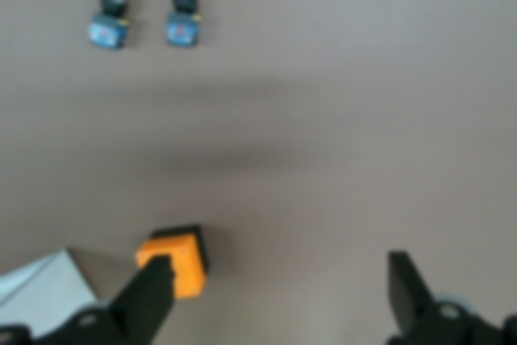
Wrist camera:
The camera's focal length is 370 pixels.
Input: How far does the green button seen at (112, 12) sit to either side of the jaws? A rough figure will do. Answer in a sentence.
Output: The left-right offset of the green button seen at (112, 12) with respect to the end effector is 233 mm left.
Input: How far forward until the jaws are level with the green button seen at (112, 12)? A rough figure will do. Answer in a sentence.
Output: The approach-axis offset between the TCP and the green button seen at (112, 12) is 324 mm.
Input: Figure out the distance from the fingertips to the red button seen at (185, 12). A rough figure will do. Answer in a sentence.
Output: The straight-line distance between the gripper tips and the red button seen at (185, 12) is 391 mm.
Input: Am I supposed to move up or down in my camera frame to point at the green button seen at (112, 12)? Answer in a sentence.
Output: To line up on the green button seen at (112, 12), the camera view shows the gripper should go up.
